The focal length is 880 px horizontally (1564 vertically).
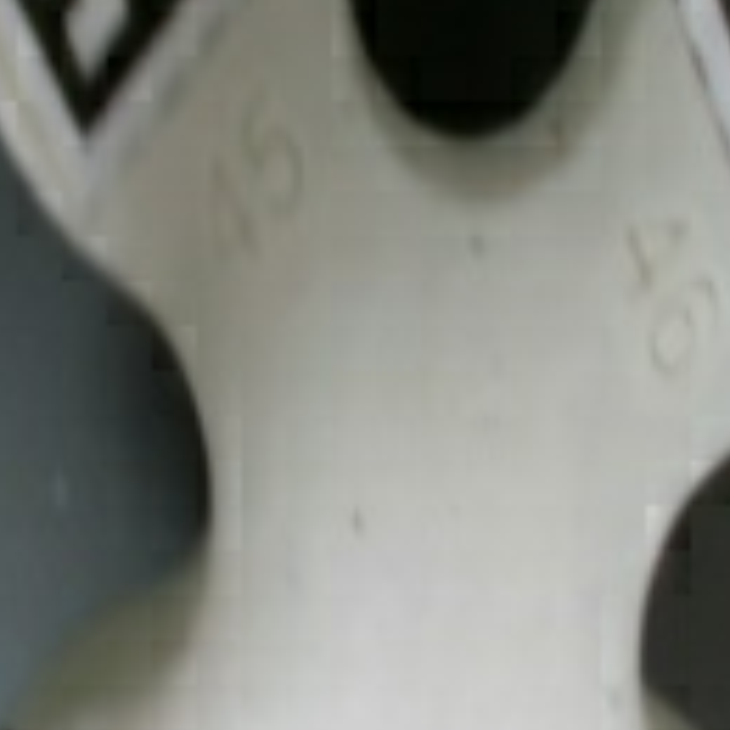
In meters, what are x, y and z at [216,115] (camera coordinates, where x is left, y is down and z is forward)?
(0.013, -0.012, 0.075)

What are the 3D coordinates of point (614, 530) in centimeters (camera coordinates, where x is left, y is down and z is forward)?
(-2.3, 0.8, 8.1)

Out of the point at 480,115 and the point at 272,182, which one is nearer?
the point at 272,182

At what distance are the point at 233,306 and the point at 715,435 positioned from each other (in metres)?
0.043

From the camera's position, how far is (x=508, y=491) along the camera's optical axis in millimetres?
81

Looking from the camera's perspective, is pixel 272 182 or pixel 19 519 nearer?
pixel 272 182

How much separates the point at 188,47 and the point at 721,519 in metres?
0.084

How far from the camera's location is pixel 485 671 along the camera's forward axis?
0.084 m

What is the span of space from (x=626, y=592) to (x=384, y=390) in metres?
0.025

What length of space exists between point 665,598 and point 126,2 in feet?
0.289

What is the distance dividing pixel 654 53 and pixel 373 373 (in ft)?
0.091

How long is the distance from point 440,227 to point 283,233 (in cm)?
1.4

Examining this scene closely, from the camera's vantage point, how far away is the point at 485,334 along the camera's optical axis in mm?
78

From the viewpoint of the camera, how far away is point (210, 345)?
3.09 inches

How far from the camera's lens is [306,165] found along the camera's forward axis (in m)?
0.075

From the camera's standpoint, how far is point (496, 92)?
110 mm

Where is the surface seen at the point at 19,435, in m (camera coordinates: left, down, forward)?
(0.048, 0.005, 0.121)

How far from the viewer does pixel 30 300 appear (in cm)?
11.8

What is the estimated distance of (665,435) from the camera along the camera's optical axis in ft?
0.260

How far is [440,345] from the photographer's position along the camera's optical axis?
7.8 cm

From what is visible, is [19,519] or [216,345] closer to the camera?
[216,345]
